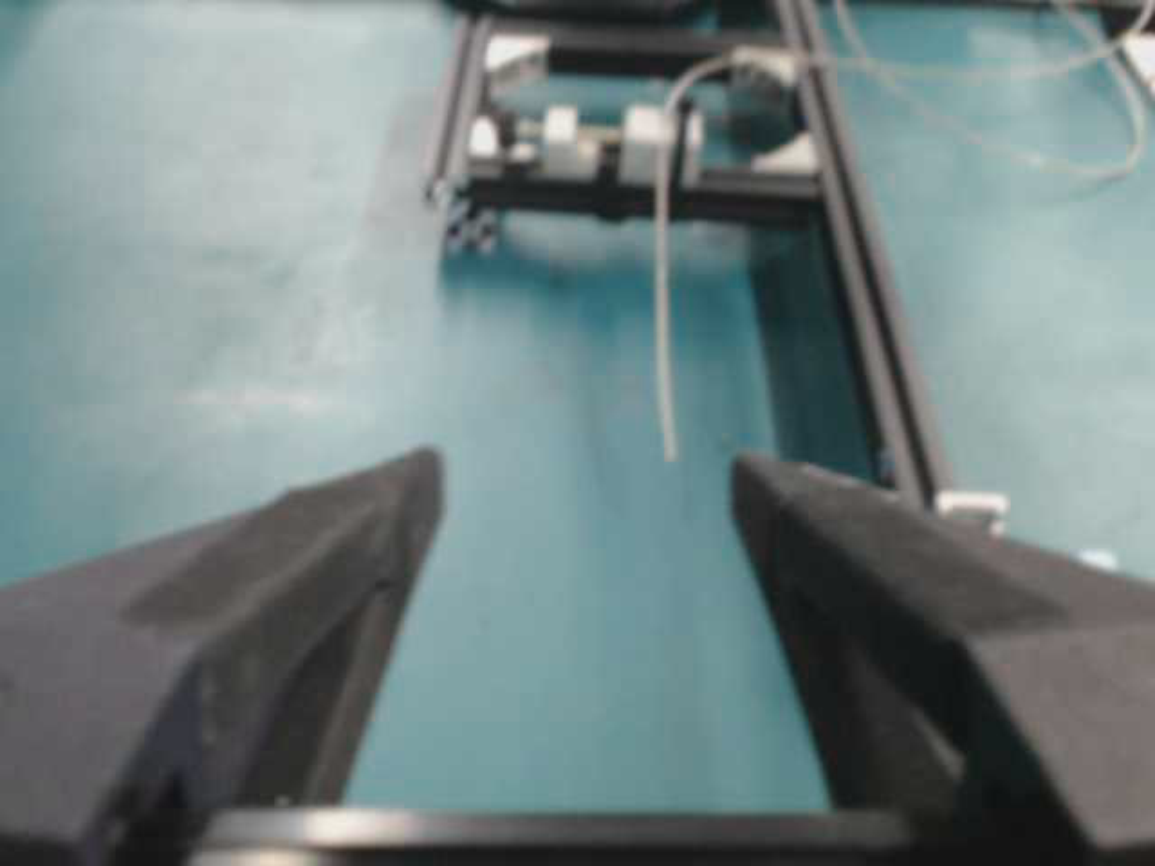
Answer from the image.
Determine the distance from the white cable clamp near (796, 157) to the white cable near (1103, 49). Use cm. Straight line: 27.5 cm.
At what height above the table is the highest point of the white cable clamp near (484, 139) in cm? It reaches 4.5 cm.
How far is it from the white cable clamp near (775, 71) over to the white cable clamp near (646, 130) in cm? The distance is about 11.5 cm.
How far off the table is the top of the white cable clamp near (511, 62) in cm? It reaches 4.2 cm.
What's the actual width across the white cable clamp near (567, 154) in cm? My estimate is 2.3 cm.
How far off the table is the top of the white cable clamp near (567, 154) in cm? It reaches 5.3 cm.
